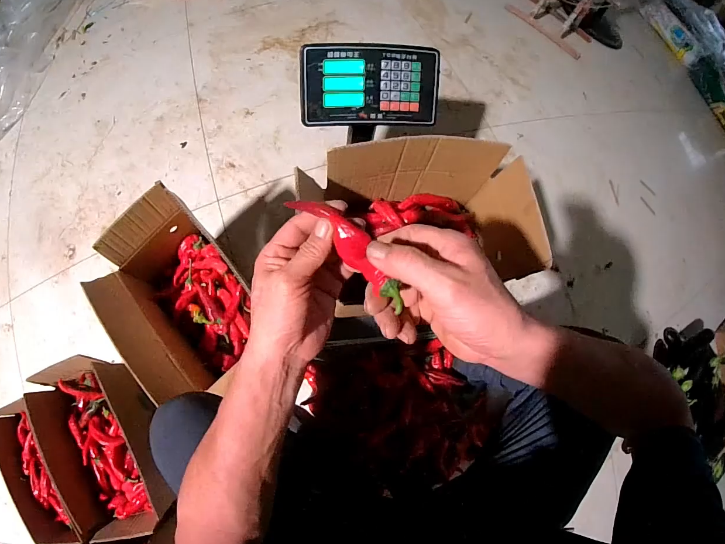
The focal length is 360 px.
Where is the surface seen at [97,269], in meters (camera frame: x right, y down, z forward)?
(-0.697, -0.014, 0.758)

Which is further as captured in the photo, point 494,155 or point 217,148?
point 217,148

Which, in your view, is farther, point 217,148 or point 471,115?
point 471,115

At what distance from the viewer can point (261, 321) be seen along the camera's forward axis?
0.278 metres

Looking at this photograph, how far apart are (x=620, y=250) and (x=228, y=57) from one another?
4.343 ft

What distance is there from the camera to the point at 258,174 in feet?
2.744

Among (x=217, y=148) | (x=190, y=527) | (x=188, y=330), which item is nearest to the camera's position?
(x=190, y=527)

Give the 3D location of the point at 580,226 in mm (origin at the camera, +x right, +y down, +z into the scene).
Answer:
(619, -136, 882)

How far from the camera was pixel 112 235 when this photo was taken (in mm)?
495

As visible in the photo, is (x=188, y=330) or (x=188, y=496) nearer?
(x=188, y=496)

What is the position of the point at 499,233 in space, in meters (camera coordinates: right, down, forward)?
(0.235, -0.067, 0.585)

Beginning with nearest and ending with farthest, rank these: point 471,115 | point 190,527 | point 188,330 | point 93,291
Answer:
point 190,527 → point 93,291 → point 188,330 → point 471,115

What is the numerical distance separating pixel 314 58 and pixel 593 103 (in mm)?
1072

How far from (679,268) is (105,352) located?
179.2 cm

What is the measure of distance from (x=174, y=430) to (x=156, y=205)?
0.387 metres

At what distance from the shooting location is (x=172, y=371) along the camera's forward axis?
19.92 inches

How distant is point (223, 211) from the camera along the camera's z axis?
2.668ft

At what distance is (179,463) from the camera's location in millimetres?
316

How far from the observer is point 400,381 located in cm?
67.7

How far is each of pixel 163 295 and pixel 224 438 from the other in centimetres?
47.6

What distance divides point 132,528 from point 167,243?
56.5 cm

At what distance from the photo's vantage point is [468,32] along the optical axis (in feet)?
3.316

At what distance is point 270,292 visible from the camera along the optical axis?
27.4 centimetres
